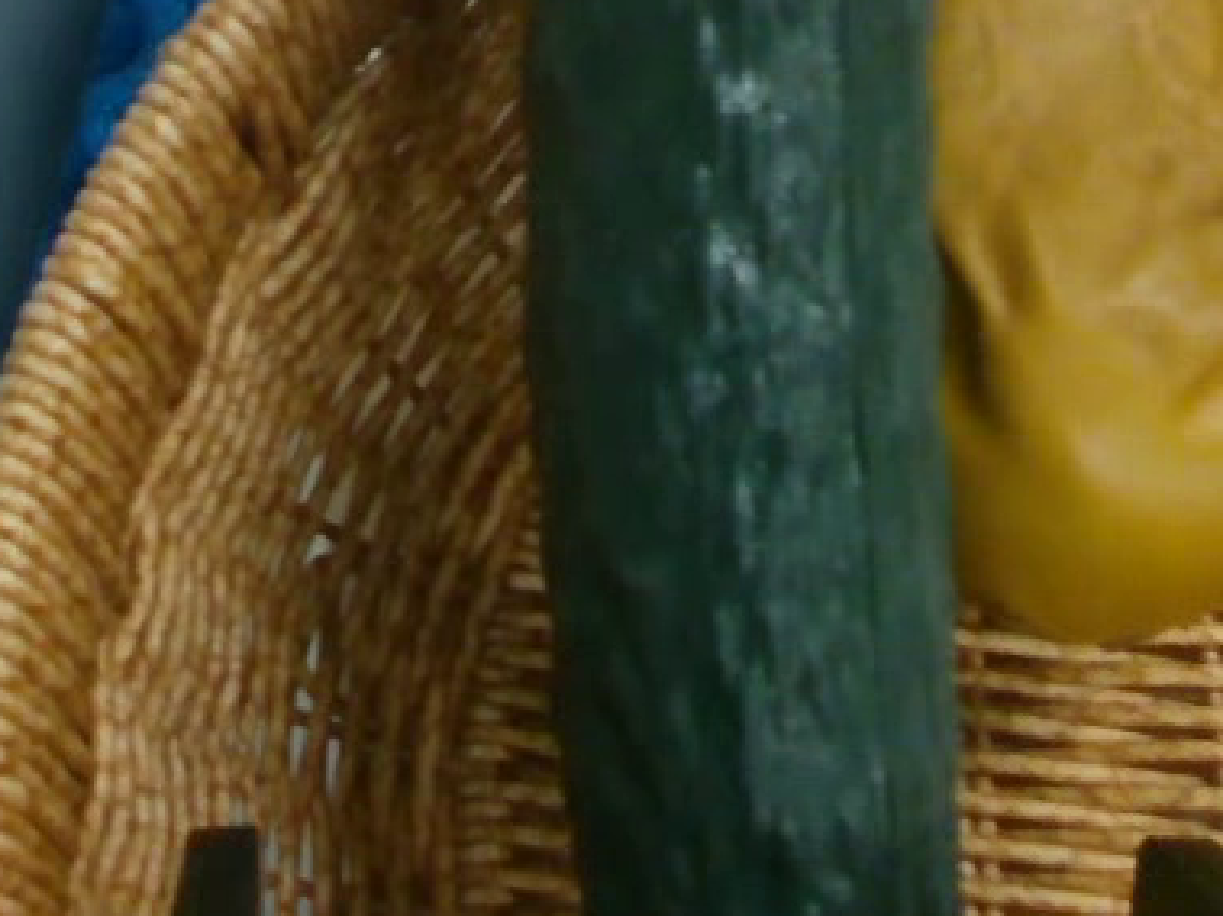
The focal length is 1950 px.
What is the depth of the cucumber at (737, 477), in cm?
17.4
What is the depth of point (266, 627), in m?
0.23
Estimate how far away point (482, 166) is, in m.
0.23
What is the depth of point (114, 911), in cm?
19.5
